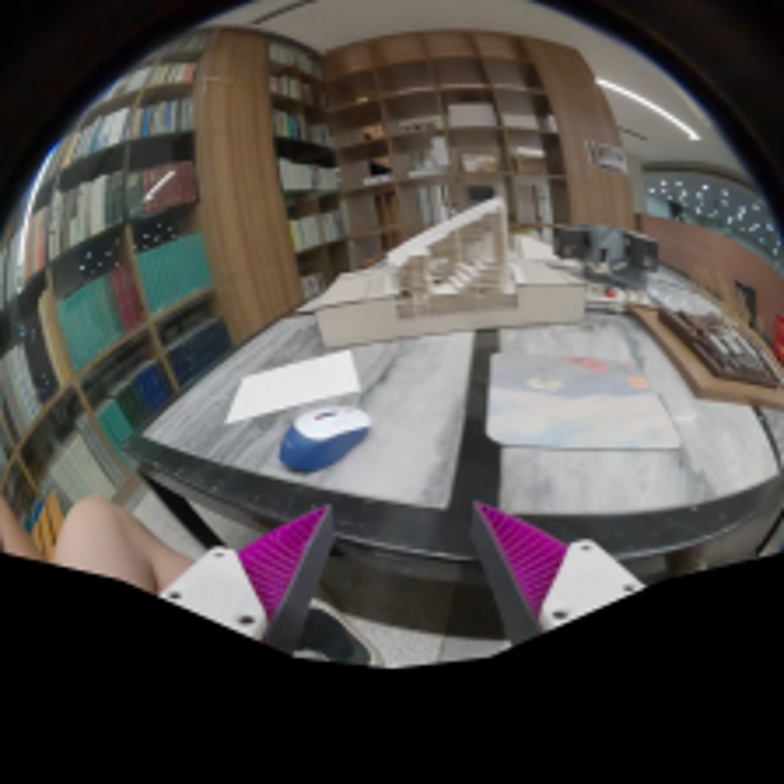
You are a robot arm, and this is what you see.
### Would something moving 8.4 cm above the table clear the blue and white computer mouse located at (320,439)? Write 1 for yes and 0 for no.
1

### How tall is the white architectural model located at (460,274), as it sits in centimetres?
21.4 cm.

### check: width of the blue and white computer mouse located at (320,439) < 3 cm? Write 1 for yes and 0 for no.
0

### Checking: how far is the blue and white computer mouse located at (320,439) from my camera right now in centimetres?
30.5 cm.

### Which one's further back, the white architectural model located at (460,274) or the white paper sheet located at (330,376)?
The white architectural model.

